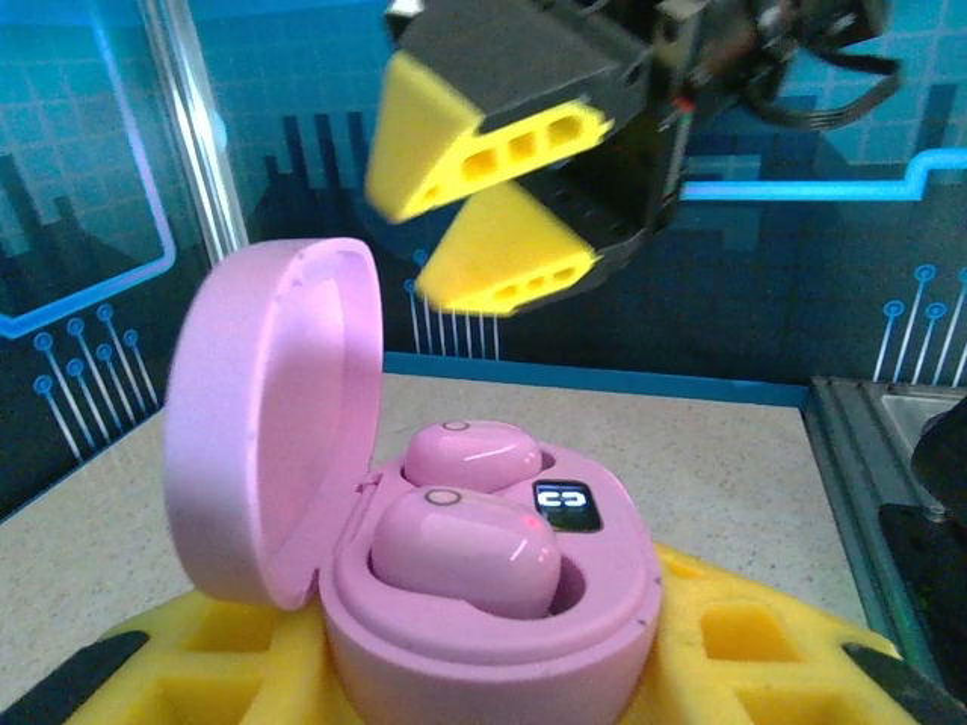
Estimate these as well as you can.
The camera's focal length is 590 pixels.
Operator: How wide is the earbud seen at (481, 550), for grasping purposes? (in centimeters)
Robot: Approximately 1.1 centimeters
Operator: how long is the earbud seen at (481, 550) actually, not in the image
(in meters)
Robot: Approximately 0.019 meters
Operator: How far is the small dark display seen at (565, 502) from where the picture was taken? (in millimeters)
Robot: Approximately 75 millimeters
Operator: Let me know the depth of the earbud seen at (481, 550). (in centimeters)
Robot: Approximately 5.7 centimeters
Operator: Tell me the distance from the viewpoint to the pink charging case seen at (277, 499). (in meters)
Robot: Approximately 0.068 meters
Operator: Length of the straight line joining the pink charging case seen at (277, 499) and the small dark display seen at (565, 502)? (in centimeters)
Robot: Approximately 3.5 centimeters
